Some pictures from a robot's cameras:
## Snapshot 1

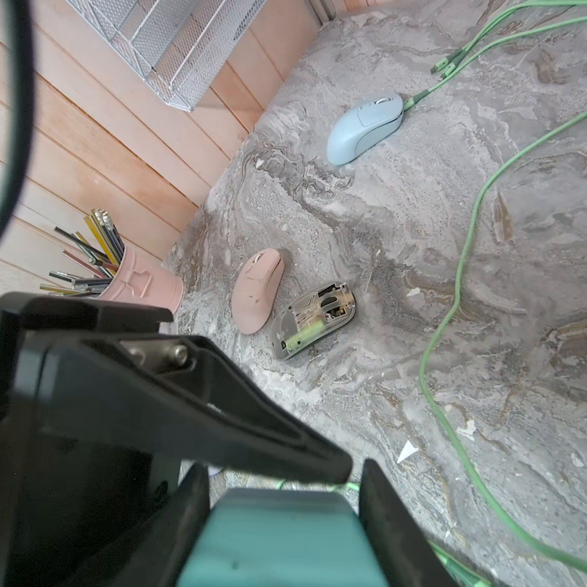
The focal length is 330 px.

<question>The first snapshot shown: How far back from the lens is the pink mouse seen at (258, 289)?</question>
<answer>41.1 centimeters</answer>
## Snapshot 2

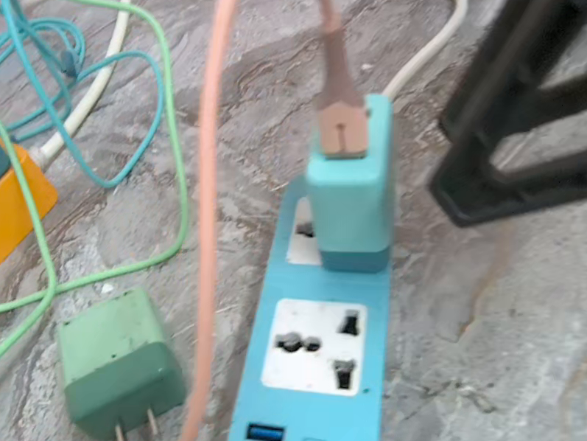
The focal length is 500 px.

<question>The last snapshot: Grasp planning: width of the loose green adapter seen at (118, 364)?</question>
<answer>4.1 centimeters</answer>
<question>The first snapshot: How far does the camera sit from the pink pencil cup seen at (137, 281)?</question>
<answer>51.3 centimeters</answer>
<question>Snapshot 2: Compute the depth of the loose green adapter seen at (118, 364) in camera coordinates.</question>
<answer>18.4 centimeters</answer>
